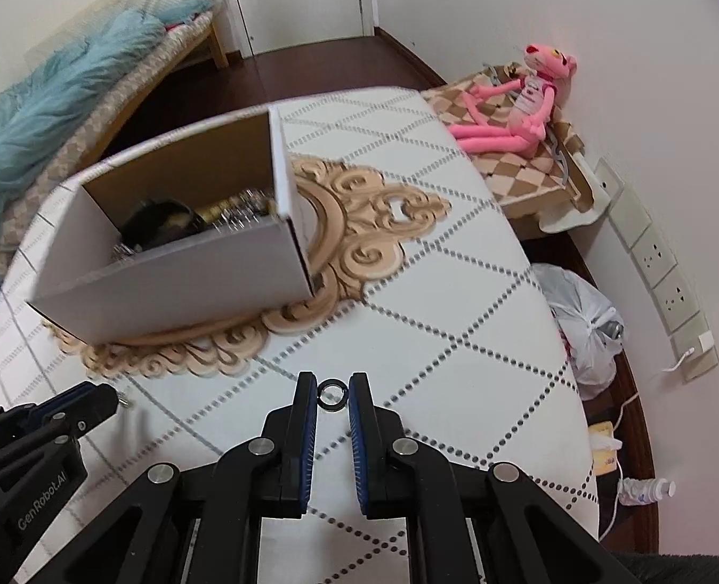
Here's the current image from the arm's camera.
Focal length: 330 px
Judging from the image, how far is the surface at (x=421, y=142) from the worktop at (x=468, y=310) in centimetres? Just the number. 17.5
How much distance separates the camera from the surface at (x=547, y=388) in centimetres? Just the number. 15.8
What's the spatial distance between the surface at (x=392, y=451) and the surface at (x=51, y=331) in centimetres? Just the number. 30.7
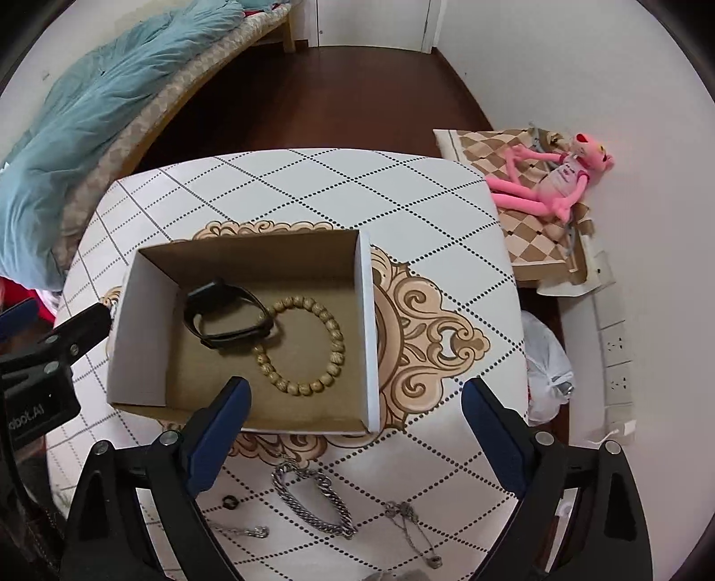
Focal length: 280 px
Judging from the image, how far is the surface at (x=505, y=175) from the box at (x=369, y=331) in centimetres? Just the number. 68.4
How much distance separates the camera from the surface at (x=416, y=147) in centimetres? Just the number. 94.2
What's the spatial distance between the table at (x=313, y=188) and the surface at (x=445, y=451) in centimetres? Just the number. 27.6
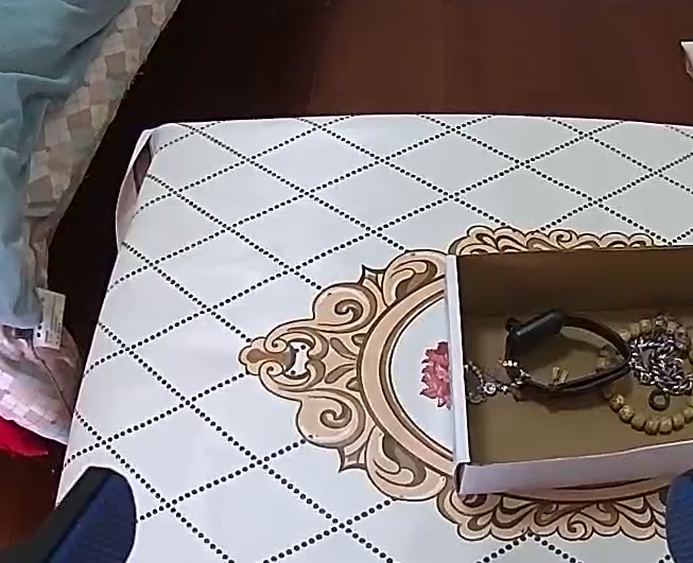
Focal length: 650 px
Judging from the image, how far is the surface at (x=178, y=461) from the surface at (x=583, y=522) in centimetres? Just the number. 24.5
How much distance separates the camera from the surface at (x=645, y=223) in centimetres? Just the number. 44.0
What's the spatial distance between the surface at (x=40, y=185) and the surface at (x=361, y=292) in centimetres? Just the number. 33.1
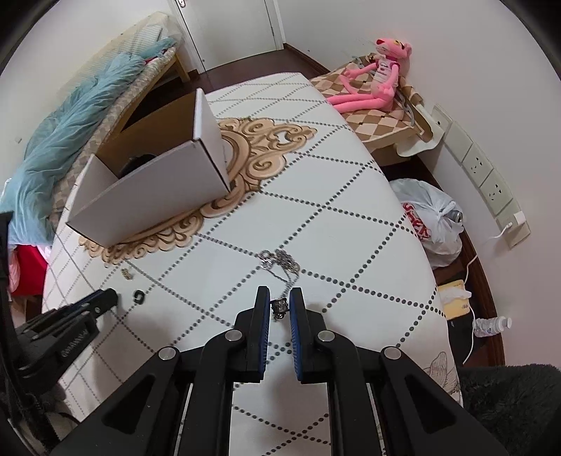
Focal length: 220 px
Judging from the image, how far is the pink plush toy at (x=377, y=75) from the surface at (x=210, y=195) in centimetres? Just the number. 69.5
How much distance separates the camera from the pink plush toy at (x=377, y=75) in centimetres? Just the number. 49.9
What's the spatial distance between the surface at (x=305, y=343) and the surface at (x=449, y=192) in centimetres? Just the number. 71.2
